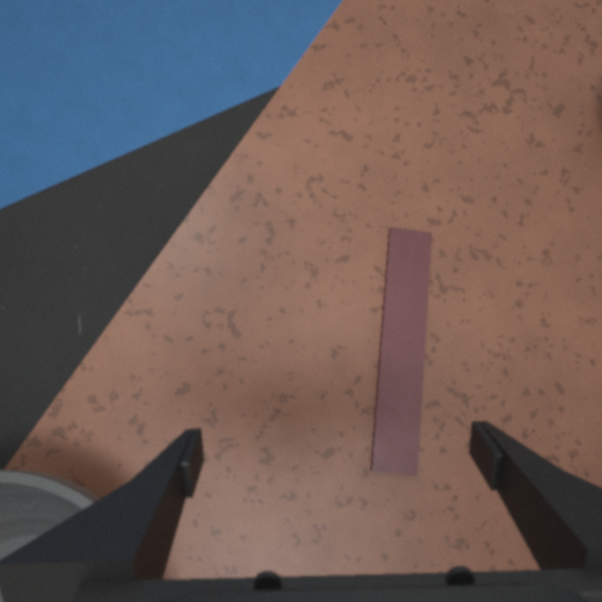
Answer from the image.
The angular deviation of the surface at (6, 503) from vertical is 52°.
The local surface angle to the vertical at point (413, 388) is 90°.
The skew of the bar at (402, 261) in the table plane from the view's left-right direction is 84°.
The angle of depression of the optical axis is 77°.
